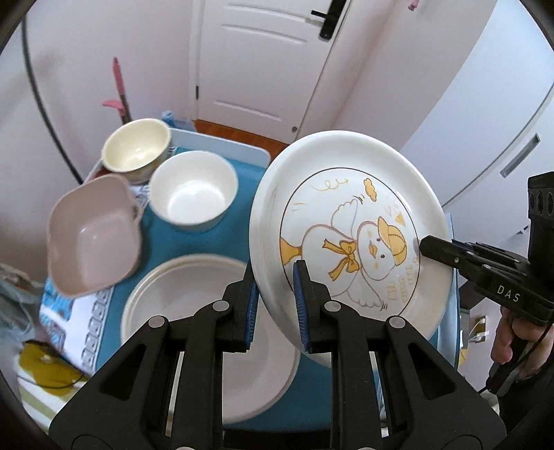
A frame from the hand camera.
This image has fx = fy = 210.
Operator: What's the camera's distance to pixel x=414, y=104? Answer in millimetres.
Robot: Approximately 395 mm
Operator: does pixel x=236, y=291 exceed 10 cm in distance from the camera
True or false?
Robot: False
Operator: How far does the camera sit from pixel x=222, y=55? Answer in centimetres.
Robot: Approximately 83.9 cm
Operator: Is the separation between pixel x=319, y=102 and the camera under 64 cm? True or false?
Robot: False
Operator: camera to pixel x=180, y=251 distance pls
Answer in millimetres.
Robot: Approximately 238 mm
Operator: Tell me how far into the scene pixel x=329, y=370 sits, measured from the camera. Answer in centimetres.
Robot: Approximately 20.2 cm
